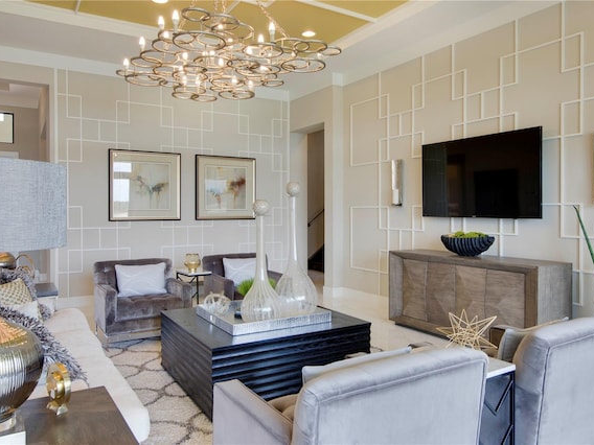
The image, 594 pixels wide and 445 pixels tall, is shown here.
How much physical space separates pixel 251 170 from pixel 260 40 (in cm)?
388

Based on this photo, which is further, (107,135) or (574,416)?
(107,135)

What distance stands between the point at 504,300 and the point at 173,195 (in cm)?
448

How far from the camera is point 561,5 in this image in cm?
389

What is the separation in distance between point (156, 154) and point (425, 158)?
3581 millimetres

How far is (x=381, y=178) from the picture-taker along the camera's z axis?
19.2 ft

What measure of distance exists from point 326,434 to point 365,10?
4.47 m

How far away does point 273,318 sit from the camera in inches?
117

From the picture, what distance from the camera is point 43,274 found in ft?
27.5

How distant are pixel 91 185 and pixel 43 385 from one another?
4352 millimetres

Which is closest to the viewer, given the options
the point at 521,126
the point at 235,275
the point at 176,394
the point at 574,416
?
the point at 574,416

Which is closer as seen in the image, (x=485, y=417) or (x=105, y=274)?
(x=485, y=417)

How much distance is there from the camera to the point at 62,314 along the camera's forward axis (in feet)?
11.6

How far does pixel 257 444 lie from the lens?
1.48 metres

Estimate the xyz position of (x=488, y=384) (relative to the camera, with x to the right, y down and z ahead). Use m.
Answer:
(0.83, 0.71, 1.98)

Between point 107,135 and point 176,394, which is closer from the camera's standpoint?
point 176,394

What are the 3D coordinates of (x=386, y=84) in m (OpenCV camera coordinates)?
(1.11, -1.72, 5.71)

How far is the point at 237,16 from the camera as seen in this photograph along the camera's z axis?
489 centimetres

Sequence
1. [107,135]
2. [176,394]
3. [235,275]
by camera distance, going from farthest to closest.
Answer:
[107,135] > [235,275] > [176,394]

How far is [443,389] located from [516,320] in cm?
261

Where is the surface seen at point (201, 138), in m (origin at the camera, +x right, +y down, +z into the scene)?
(-1.39, -1.22, 6.71)

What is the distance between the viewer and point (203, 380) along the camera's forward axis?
272 centimetres

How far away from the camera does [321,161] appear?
394 inches
